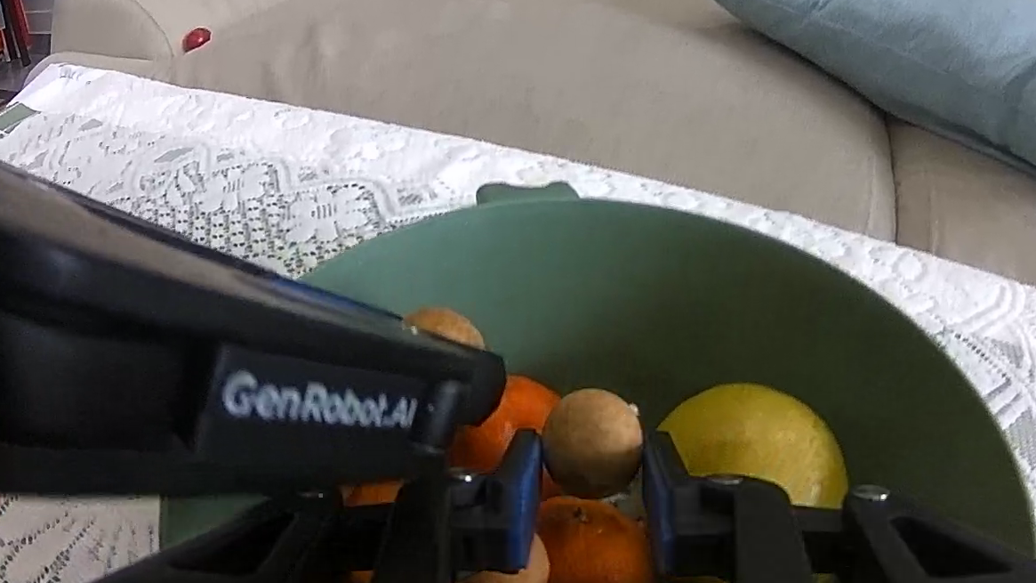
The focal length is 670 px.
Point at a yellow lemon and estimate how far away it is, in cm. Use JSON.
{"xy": [749, 430], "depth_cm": 16.8}
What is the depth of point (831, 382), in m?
0.194
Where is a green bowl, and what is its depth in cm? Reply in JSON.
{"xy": [655, 305], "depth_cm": 22.2}
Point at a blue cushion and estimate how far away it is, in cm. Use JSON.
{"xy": [967, 57], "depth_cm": 45.4}
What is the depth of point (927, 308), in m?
0.321
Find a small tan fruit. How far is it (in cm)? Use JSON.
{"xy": [591, 438], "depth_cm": 13.4}
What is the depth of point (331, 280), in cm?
17.6
